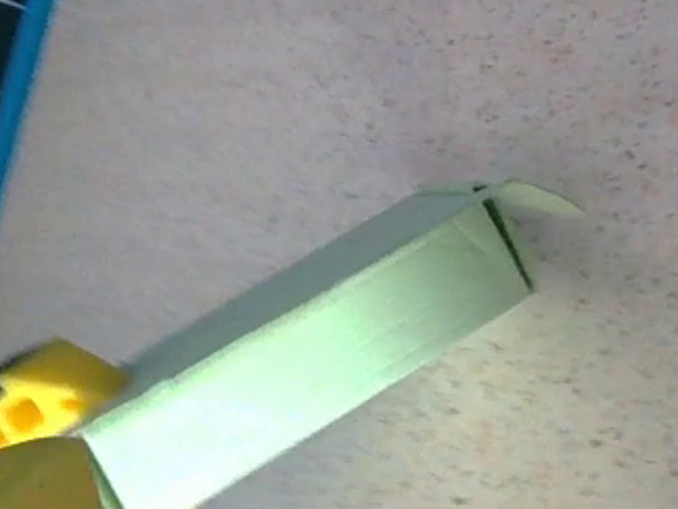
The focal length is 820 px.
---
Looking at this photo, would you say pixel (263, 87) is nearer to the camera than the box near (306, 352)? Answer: no
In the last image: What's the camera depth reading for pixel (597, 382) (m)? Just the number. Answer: 0.316
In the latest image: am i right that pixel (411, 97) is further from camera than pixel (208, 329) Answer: yes
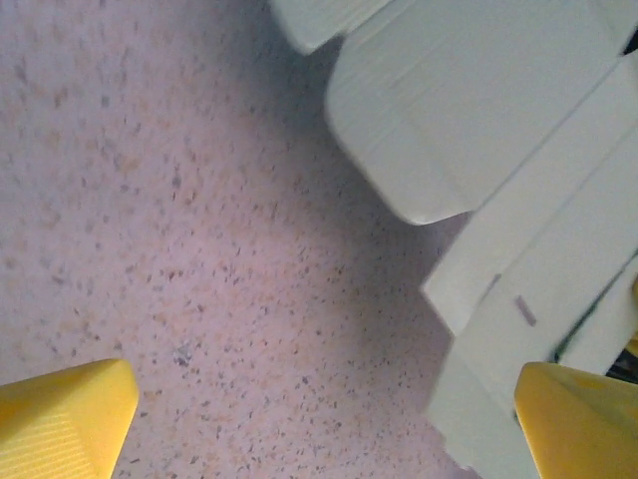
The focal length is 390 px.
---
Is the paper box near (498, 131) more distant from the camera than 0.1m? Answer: yes
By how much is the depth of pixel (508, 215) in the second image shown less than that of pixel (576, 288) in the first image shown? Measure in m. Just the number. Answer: 0.135
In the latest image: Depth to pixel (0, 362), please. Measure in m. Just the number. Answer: 0.113
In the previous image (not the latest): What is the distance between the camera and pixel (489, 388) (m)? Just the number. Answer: 0.353
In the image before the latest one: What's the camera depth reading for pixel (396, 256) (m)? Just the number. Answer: 0.259
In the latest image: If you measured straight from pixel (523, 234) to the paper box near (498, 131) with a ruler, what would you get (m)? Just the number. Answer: 0.054
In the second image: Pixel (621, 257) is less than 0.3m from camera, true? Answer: yes
